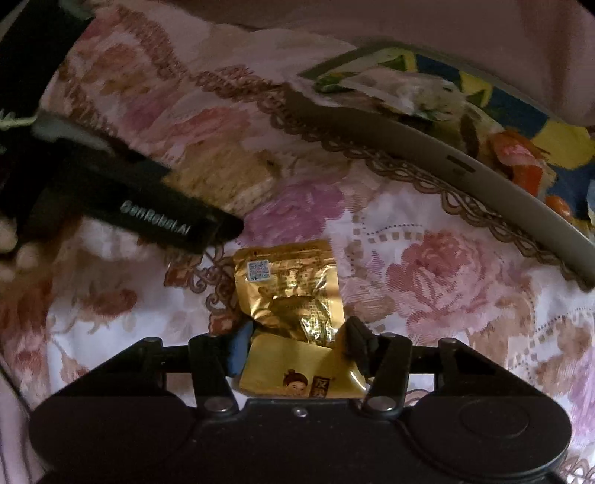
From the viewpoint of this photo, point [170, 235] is 107 mm away.
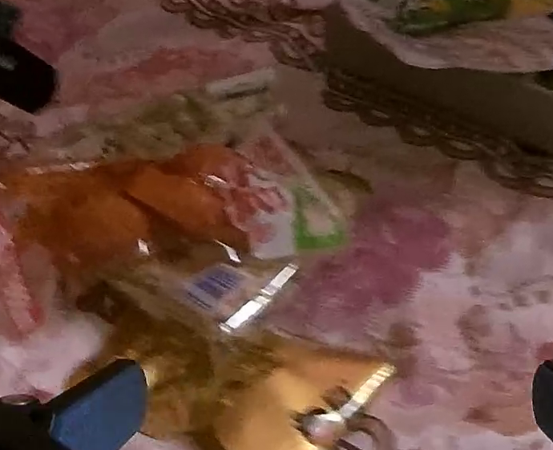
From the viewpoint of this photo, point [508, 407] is 190 mm away.
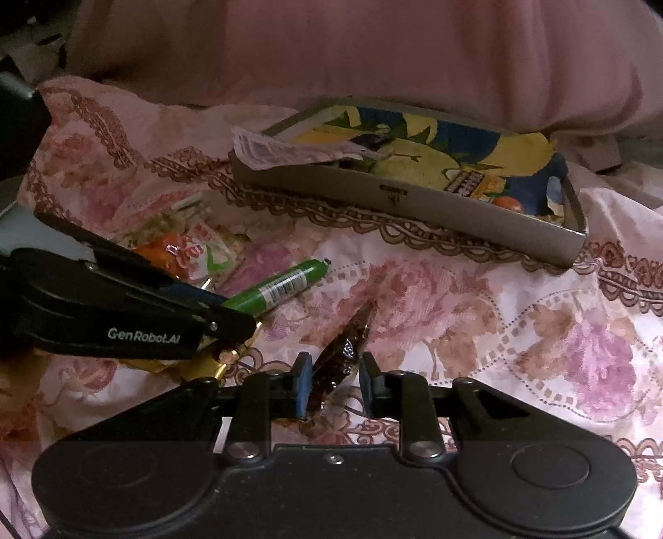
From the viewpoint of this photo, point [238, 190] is 326 mm away.
